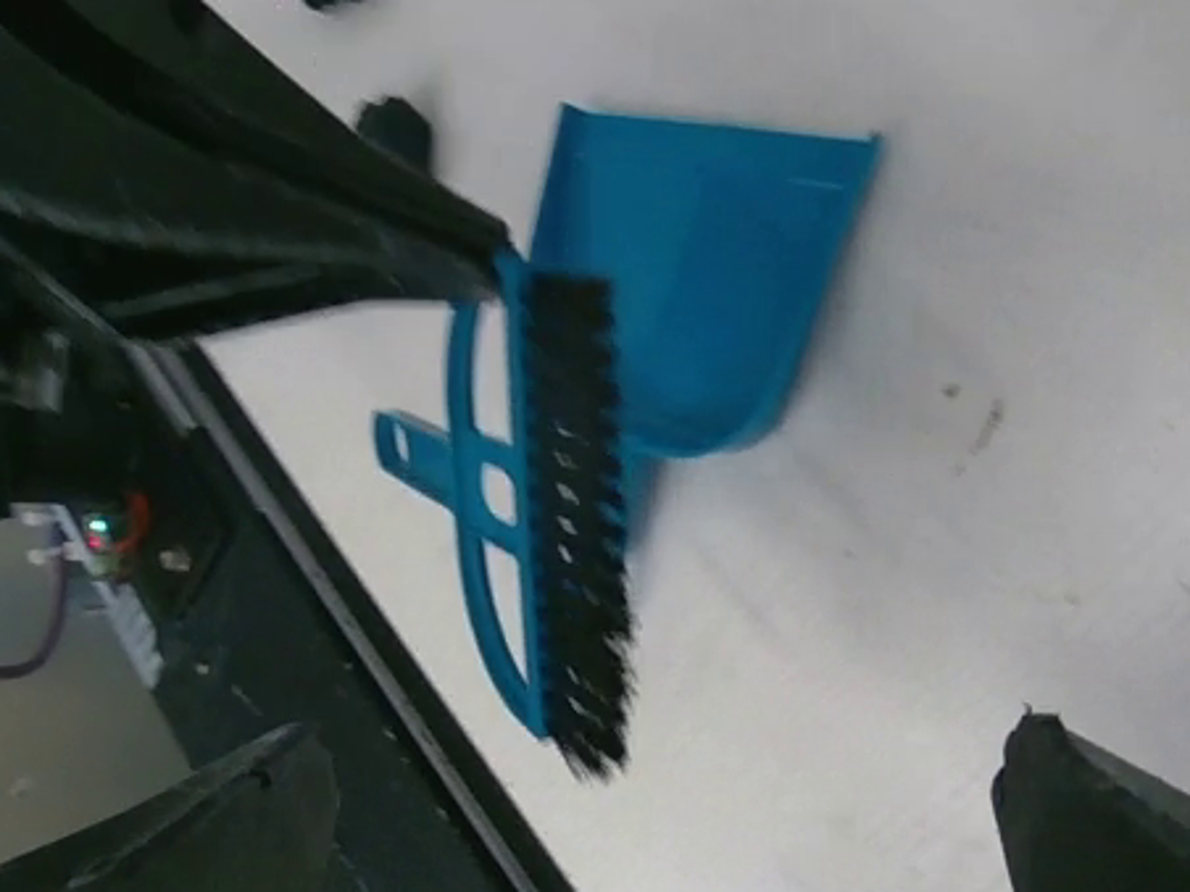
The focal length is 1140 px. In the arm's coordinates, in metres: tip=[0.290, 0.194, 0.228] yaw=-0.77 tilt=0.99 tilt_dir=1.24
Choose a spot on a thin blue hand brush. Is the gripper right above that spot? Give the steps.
Thin blue hand brush: pixel (562, 680)
Going straight down, the gripper lands at: (1067, 640)
Error right in the picture ≈ -0.065 m
Error up in the picture ≈ -0.002 m
Picture right, in the arm's axes = (cos(yaw), sin(yaw)) = (cos(-0.77), sin(-0.77)) = (0.718, -0.696)
Picture up, in the arm's axes = (-sin(yaw), cos(yaw)) = (0.696, 0.718)
Move = error right × picture right + error up × picture up = -0.065 × (0.718, -0.696) + (-0.002) × (0.696, 0.718) = (-0.048, 0.044) m
New position = tip + move = (0.290, 0.194) + (-0.048, 0.044) = (0.242, 0.238) m
Distance to move = √((-0.048)² + 0.044²) = 0.065 m
Lined up (within 0.02 m)? 0.065 ≥ 0.02, so no
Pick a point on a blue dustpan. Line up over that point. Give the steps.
Blue dustpan: pixel (693, 211)
Going straight down, the gripper lands at: (1067, 640)
Error right in the picture ≈ -0.126 m
Error up in the picture ≈ 0.145 m
Picture right, in the arm's axes = (cos(yaw), sin(yaw)) = (cos(-0.77), sin(-0.77)) = (0.718, -0.696)
Picture up, in the arm's axes = (-sin(yaw), cos(yaw)) = (0.696, 0.718)
Move = error right × picture right + error up × picture up = -0.126 × (0.718, -0.696) + 0.145 × (0.696, 0.718) = (0.010, 0.192) m
New position = tip + move = (0.290, 0.194) + (0.010, 0.192) = (0.300, 0.386) m
Distance to move = √(0.010² + 0.192²) = 0.192 m
Lined up before the move (within 0.02 m)? 0.192 ≥ 0.02, so no
